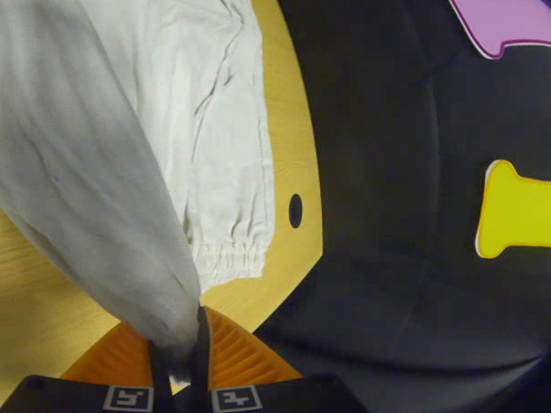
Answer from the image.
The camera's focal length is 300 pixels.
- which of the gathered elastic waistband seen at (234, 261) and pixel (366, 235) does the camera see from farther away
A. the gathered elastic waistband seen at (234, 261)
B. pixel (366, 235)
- B
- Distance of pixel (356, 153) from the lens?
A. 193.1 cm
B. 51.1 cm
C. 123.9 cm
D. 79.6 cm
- B
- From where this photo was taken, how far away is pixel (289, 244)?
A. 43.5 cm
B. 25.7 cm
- A
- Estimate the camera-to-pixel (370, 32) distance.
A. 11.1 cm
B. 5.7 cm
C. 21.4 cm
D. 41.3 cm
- D
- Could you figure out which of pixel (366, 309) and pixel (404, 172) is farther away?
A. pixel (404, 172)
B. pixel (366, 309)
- B
